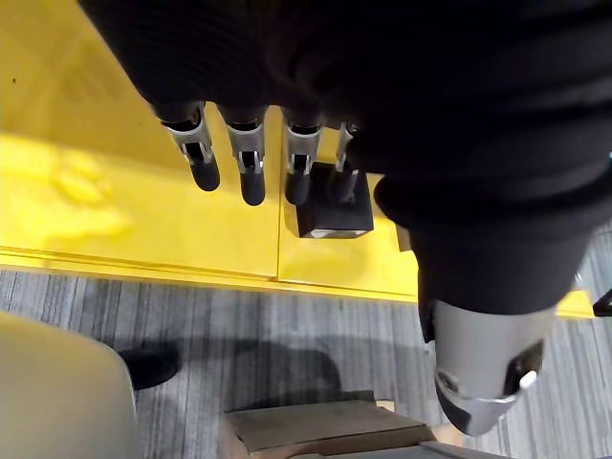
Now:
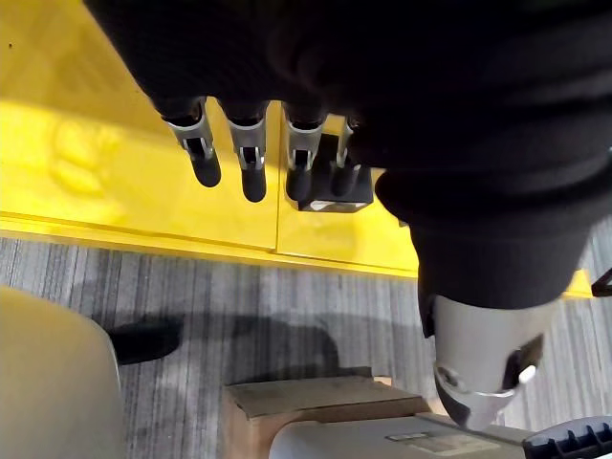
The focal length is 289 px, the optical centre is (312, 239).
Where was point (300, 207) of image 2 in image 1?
[301, 235]
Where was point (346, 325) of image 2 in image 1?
[348, 348]
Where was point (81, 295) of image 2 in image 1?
[80, 321]
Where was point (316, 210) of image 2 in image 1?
[317, 238]
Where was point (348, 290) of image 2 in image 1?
[349, 311]
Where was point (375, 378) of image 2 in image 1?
[377, 402]
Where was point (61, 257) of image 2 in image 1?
[61, 284]
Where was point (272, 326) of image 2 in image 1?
[272, 350]
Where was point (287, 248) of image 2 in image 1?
[288, 275]
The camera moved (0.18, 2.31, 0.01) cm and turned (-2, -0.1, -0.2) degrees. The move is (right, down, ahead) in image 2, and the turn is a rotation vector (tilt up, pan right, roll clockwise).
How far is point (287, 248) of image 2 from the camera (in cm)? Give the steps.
Match in image 1: (288, 275)
Lens distortion: small
With the camera's turn undone = (288, 275) rotated by (2, 0.1, 0.2) degrees = (288, 265)
Parallax in y = 265 − 248 = 17 px
Pixels from centre = 265 − 239 = 26 px
Depth = (focal length × move down − pixels from centre × move ahead) ÷ parallax = (289 × 2.31 − 26 × 0.01) ÷ 17 = (667.59 − 0.26) ÷ 17 = 667.33 ÷ 17 = 39.3 cm
